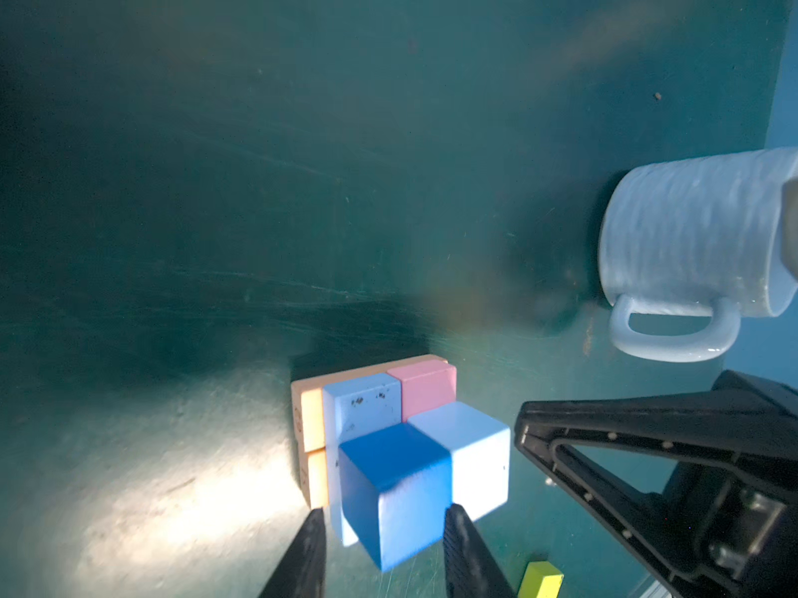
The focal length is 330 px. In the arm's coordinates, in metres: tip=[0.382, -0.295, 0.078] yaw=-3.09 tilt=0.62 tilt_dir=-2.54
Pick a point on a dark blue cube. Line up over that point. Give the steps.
Dark blue cube: at (394, 466)
Going straight down, the gripper lands at: (351, 489)
Gap right in the picture ~ 0.013 m
Gap up in the picture ~ 0.005 m
Picture right, in the arm's axes = (cos(yaw), sin(yaw)) = (cos(-3.09), sin(-3.09)) = (-0.999, -0.052)
Picture up, in the arm's axes = (-sin(yaw), cos(yaw)) = (0.052, -0.999)
Move = gap right * picture right + gap up * picture up = 0.013 * (-0.999, -0.052) + 0.005 * (0.052, -0.999) = (-0.013, -0.006) m
Goal = tip + move = (0.382, -0.295) + (-0.013, -0.006) = (0.369, -0.301) m
Length of the move = sqrt((-0.013)**2 + (-0.006)**2) = 0.014 m
Lined up to begin with (within 0.02 m)? 0.014 < 0.02, so yes
